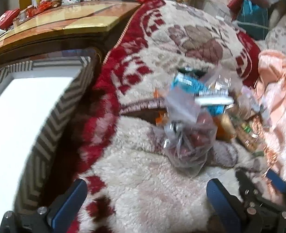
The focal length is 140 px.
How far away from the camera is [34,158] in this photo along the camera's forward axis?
0.093 m

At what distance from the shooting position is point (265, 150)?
0.596 ft

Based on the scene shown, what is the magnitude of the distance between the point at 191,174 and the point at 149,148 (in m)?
0.057

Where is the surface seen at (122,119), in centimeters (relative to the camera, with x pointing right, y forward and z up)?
(-2.4, 17.2, -0.4)

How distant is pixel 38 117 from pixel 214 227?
25.9 centimetres

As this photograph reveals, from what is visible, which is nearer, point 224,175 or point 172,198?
point 172,198

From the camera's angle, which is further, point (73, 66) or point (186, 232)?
point (73, 66)

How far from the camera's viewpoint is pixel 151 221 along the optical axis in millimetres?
110

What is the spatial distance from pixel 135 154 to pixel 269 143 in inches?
11.61

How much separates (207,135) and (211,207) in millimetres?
86

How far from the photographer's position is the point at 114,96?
21.2 cm

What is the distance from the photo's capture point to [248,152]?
0.159 meters

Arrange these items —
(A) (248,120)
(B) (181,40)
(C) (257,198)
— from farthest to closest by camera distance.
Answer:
(B) (181,40) > (A) (248,120) > (C) (257,198)

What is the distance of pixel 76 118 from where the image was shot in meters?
0.181

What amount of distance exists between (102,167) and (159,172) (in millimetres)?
63

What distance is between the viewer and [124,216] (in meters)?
0.110

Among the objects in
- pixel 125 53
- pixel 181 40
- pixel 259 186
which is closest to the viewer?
pixel 259 186

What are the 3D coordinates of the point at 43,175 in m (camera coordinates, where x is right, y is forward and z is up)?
(-0.097, 0.105, -0.052)

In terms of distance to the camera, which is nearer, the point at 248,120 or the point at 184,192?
the point at 184,192

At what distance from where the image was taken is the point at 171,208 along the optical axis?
11.9 centimetres

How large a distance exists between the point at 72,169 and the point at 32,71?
23.1 centimetres

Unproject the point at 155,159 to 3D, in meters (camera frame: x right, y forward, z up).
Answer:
(0.014, 0.151, -0.047)

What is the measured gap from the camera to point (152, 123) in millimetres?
175
